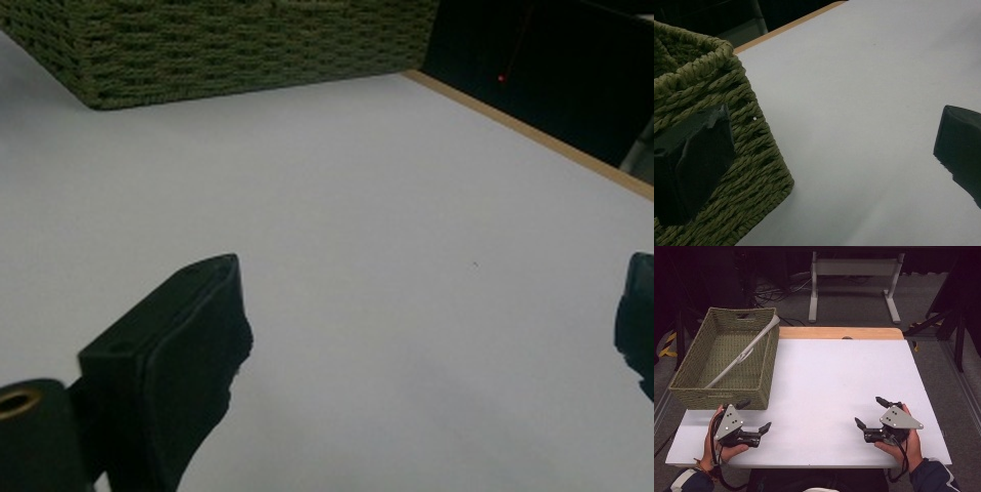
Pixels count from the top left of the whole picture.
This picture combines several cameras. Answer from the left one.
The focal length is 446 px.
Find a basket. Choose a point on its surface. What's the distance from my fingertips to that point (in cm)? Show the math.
Where the fingertips would meet: at (427, 271), depth ~ 11.2 cm
Basket: at (213, 45), depth ~ 34.0 cm
Forward = object depth - fingertip depth = 34.0 - 11.2 = 22.8 cm
Right of the fingertips ~ -14.6 cm
Down from the fingertips ~ -15.9 cm
Distance = sqrt(forward**2 + right**2 + down**2) = sqrt(22.8**2 + (-14.6)**2 + (-15.9)**2) = 31.4 cm
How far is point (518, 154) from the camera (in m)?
0.418
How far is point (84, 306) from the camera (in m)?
0.182
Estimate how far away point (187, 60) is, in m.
0.330
